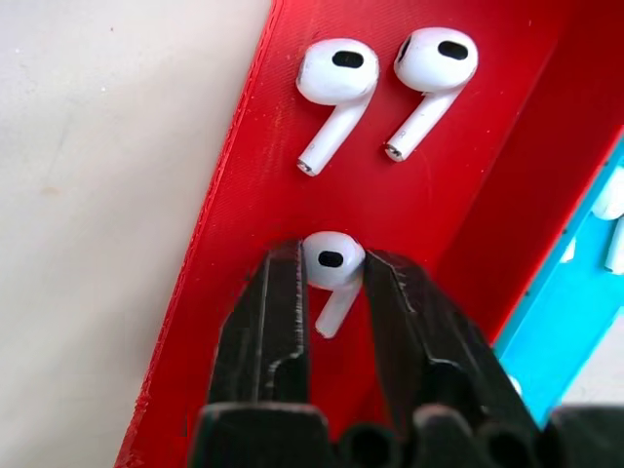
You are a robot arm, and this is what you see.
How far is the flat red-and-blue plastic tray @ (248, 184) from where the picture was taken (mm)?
approx. 98 mm
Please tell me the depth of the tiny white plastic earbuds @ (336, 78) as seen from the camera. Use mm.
approx. 85 mm
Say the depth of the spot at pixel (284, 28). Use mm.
approx. 89 mm
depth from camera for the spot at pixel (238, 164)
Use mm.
approx. 96 mm
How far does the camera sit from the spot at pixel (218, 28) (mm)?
approx. 90 mm
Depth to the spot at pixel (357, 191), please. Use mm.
approx. 104 mm
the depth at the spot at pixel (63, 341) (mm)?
approx. 106 mm
